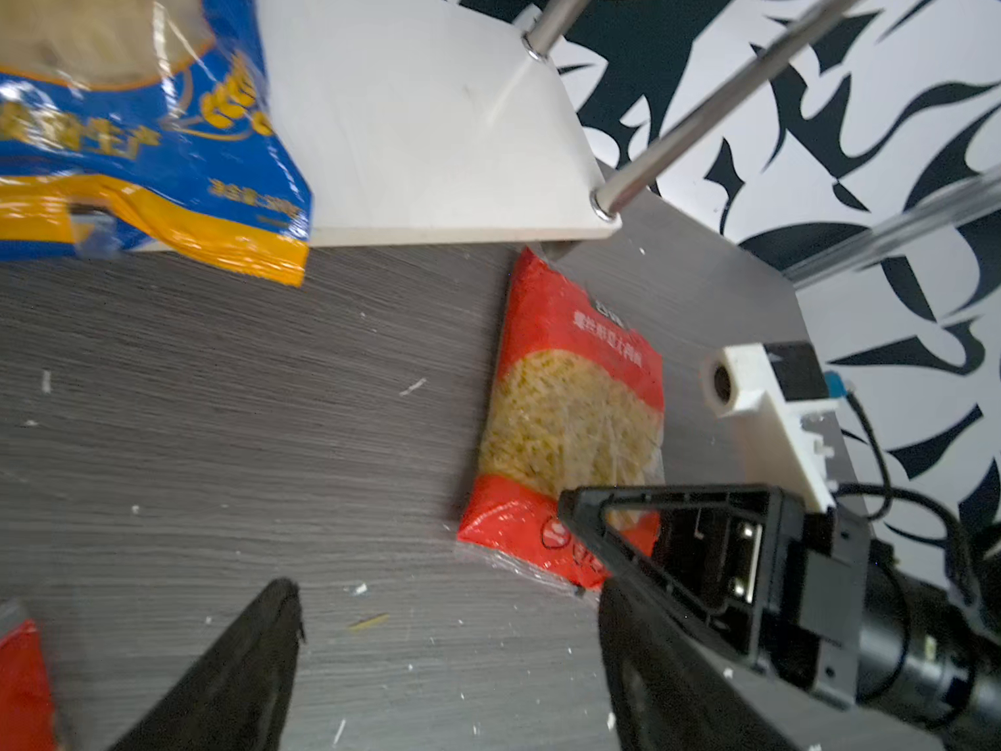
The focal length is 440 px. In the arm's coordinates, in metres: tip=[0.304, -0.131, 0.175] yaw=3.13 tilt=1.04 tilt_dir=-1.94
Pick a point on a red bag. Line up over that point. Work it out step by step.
Red bag: at (572, 432)
Where the gripper would land: (277, 601)
Offset right in the picture: about 0.172 m
Offset up in the picture: about 0.096 m
Picture right, in the arm's axes = (cos(yaw), sin(yaw)) = (cos(3.13), sin(3.13)) = (-1.000, 0.012)
Picture up, in the arm's axes = (-sin(yaw), cos(yaw)) = (-0.012, -1.000)
Move = offset right * picture right + offset up * picture up = 0.172 * (-1.000, 0.012) + 0.096 * (-0.012, -1.000) = (-0.173, -0.094) m
Goal = tip + move = (0.304, -0.131) + (-0.173, -0.094) = (0.131, -0.225) m
Length of the move = sqrt((-0.173)^2 + (-0.094)^2) = 0.197 m
Lined up already (within 0.02 m)? 0.197 >= 0.02, so no
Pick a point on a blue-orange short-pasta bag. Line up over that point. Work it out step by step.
Blue-orange short-pasta bag: at (29, 116)
Where the gripper would land: (277, 601)
Offset right in the picture: about -0.122 m
Offset up in the picture: about 0.131 m
Picture right, in the arm's axes = (cos(yaw), sin(yaw)) = (cos(3.13), sin(3.13)) = (-1.000, 0.012)
Picture up, in the arm's axes = (-sin(yaw), cos(yaw)) = (-0.012, -1.000)
Move = offset right * picture right + offset up * picture up = -0.122 * (-1.000, 0.012) + 0.131 * (-0.012, -1.000) = (0.120, -0.132) m
Goal = tip + move = (0.304, -0.131) + (0.120, -0.132) = (0.424, -0.263) m
Length of the move = sqrt(0.120^2 + (-0.132)^2) = 0.178 m
Lined up already (within 0.02 m)? 0.178 >= 0.02, so no
